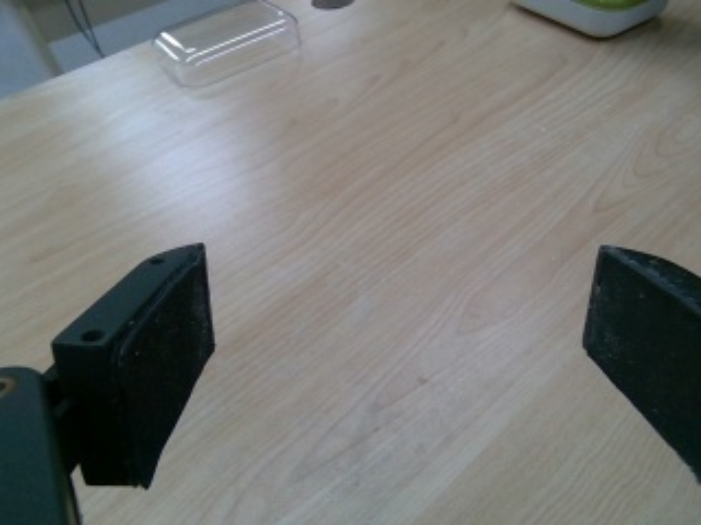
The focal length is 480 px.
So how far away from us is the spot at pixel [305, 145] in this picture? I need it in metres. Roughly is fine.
0.36 metres
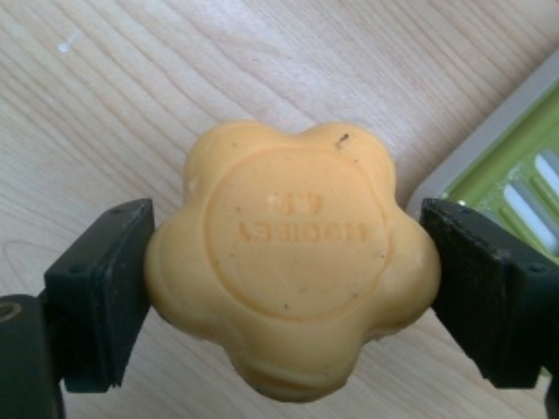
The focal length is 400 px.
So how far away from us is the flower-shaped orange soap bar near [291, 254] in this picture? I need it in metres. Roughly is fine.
0.07 metres
